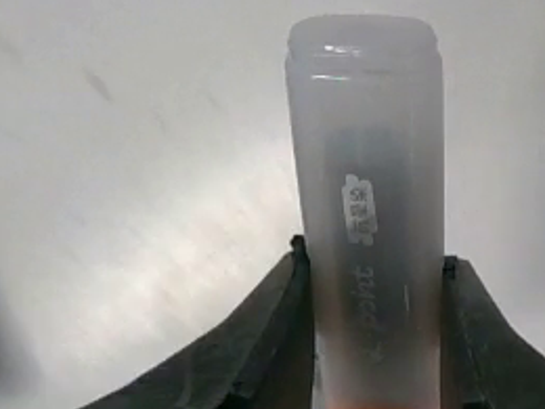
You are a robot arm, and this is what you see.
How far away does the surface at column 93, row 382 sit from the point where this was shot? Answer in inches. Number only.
13.2
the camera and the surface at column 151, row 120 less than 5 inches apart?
no
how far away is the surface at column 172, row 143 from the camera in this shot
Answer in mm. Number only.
309
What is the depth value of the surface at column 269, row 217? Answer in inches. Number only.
11.9
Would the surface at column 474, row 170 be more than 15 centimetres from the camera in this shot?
yes
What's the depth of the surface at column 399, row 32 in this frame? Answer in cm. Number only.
12.5
